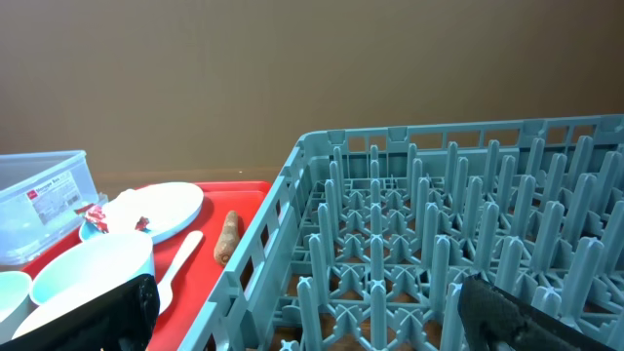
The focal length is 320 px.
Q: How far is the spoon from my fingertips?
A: 38.4 centimeters
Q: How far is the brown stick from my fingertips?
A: 31.2 centimeters
